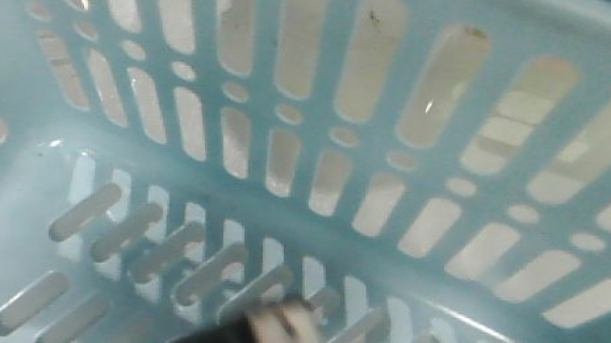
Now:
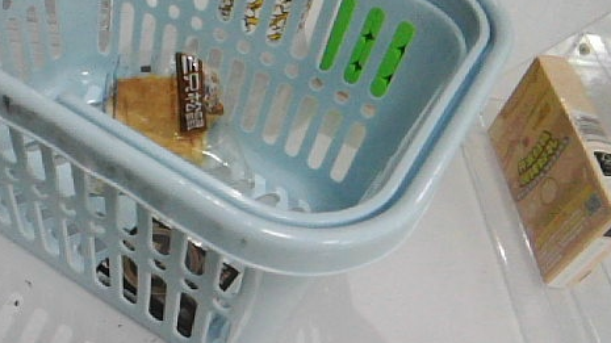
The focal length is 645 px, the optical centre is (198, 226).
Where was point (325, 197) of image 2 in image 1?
[532, 338]
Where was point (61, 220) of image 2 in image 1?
out of view
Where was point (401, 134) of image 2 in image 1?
out of view
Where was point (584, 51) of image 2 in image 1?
out of view
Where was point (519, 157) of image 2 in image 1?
out of view
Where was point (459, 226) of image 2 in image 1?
out of view
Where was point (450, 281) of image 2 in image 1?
out of view
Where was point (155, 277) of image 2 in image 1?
out of view
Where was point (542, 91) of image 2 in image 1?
out of view
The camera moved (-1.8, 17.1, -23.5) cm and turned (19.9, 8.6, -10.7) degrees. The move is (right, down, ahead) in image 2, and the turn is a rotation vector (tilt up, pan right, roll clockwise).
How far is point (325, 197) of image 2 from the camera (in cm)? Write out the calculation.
Same point in image 1: (532, 338)
Lens distortion: small
Without the rotation = (532, 338) rotated by (-19.9, -8.6, 10.7) degrees = (406, 637)
Shift in y = 637 - 197 = 440 px
Pixels from centre = 637 - 226 = 411 px
Depth = (focal length * move down - pixels from centre * move ahead) / shift = (645 * 17.1 - 411 * (-23.5)) / 440 = (11029.5 - (-9658.5)) / 440 = 20688 / 440 = 47.0 cm
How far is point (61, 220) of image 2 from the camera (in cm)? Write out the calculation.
Same point in image 1: out of view, so can't triangulate
Depth by eye ≈ 35.4 cm
